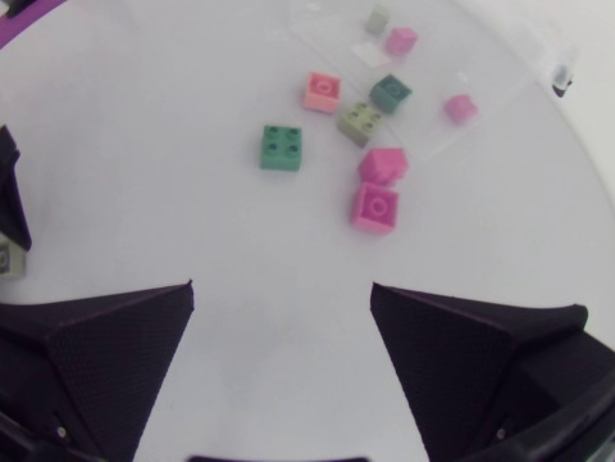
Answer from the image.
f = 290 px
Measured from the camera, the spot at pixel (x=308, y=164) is 26cm away.
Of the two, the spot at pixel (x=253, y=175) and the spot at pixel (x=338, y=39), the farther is the spot at pixel (x=338, y=39).
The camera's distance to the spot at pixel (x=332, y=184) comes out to 26cm.
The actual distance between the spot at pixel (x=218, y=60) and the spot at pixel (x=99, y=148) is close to 16cm.
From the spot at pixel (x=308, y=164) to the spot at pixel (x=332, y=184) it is 3cm.
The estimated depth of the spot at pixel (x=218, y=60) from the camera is 27cm.
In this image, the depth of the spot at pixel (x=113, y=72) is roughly 25cm.
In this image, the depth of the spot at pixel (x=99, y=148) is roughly 23cm.
